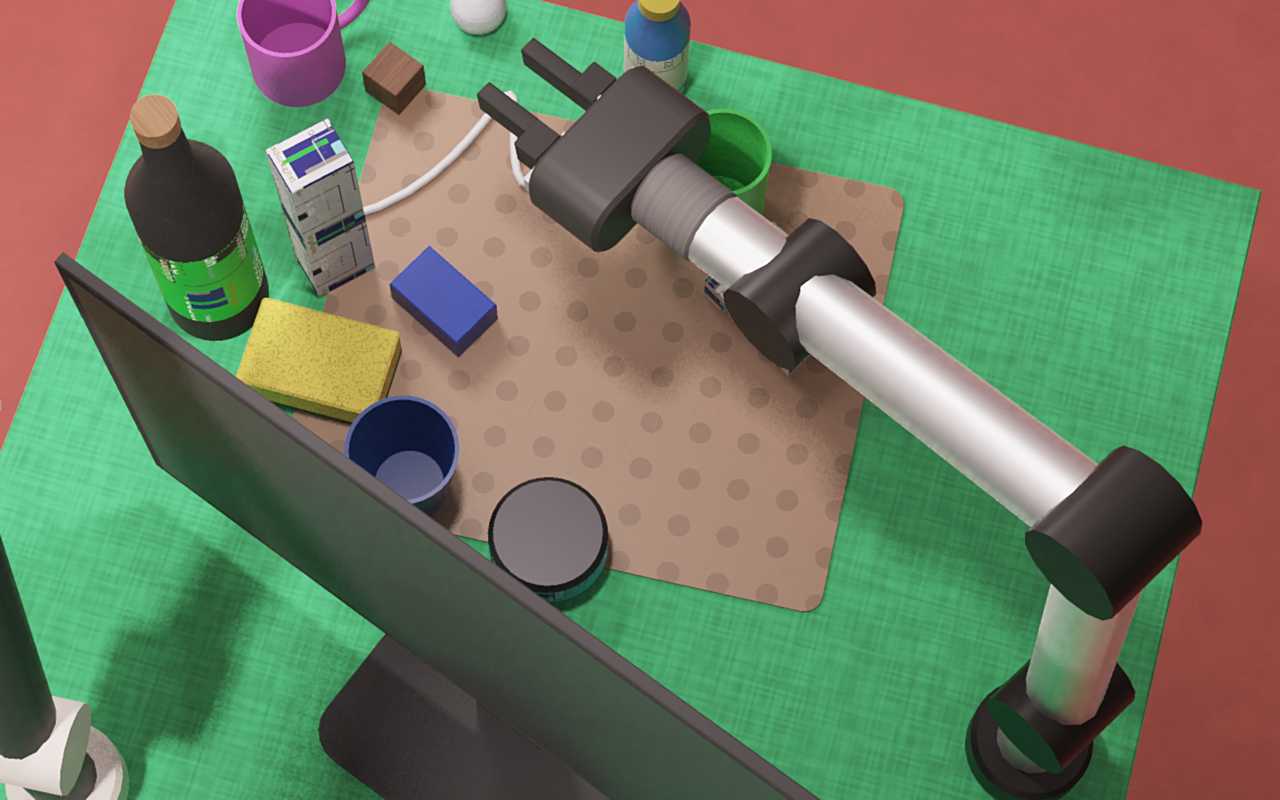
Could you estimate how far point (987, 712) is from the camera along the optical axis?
1805mm

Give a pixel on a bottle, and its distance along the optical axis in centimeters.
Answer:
[193, 226], 174.1 centimeters

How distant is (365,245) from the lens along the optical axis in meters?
1.90

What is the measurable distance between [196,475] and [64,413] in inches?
8.37

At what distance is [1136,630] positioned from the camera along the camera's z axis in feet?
6.11

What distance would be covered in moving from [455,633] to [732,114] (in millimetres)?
471

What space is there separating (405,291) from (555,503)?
197 millimetres

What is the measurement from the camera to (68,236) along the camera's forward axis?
2828 millimetres

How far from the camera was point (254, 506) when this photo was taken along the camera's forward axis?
5.547 ft

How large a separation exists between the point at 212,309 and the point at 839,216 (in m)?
0.47

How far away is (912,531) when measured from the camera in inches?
74.20

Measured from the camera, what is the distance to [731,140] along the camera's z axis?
1.91m

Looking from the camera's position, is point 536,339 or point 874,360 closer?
point 874,360

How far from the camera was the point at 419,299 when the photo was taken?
6.244ft

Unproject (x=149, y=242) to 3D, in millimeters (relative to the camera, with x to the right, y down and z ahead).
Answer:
(-331, -106, 1767)

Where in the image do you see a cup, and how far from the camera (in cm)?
(406, 448), 188.8 cm

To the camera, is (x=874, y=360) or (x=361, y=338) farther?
(x=361, y=338)

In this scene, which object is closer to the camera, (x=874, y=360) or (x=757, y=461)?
(x=874, y=360)

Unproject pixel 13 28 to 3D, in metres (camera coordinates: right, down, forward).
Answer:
(-0.697, -0.413, 2.910)
